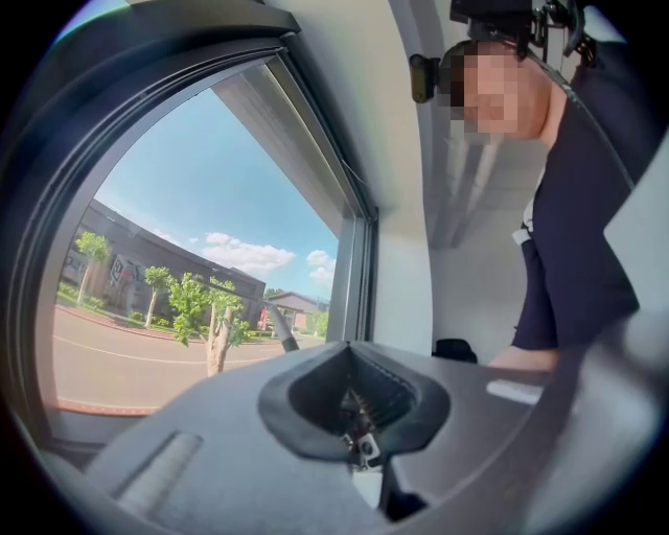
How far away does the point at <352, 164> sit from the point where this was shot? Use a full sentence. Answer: In this image, the depth of the point at <352, 164> is roughly 52.4 cm.
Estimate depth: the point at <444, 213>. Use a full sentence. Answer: Looking through the camera, the point at <444, 213> is about 106.8 cm away.
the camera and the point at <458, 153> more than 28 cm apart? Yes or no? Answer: yes
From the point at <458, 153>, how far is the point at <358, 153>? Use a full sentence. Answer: distance from the point at <458, 153> to the point at <358, 153> is roughly 57.7 cm
